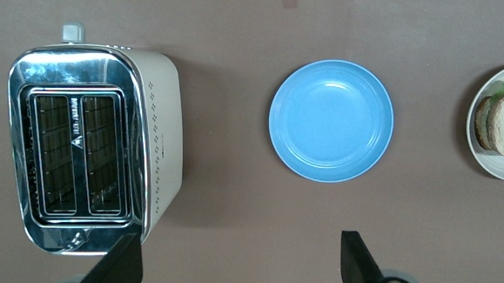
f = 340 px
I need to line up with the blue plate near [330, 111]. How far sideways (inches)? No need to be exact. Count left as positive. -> -5
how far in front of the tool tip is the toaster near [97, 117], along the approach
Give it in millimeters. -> 234
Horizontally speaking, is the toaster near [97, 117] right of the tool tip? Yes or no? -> no
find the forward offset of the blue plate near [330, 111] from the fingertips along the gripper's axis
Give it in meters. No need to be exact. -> 0.39
